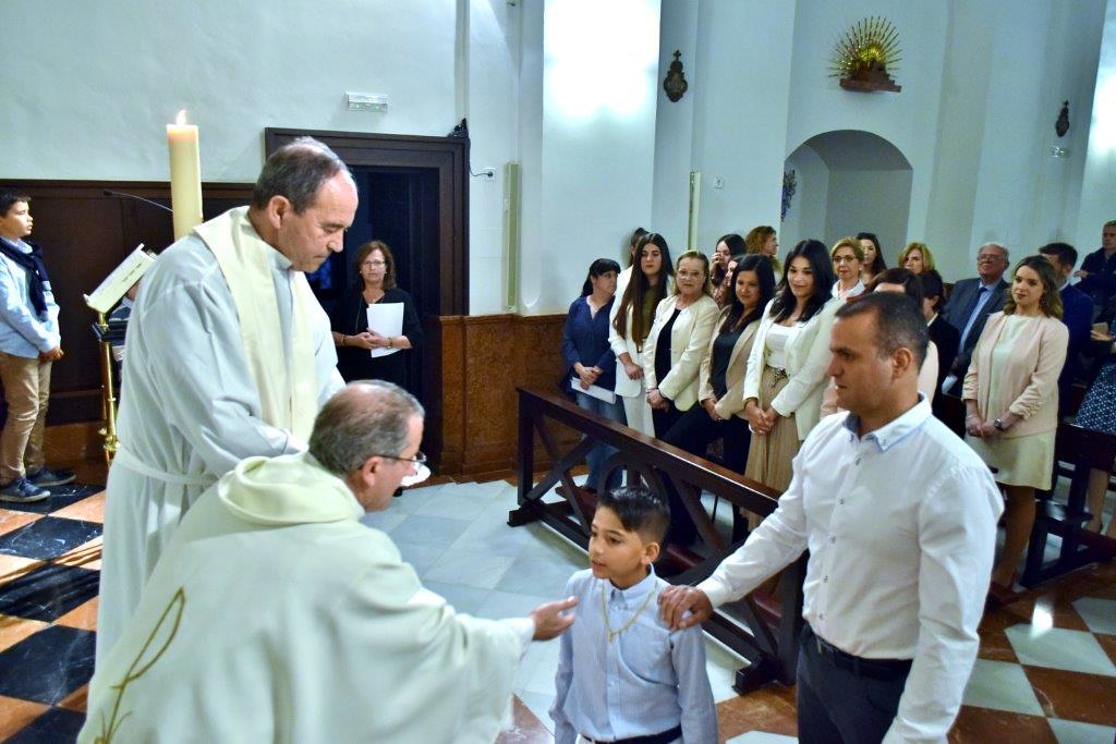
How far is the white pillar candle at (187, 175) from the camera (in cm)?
224.4
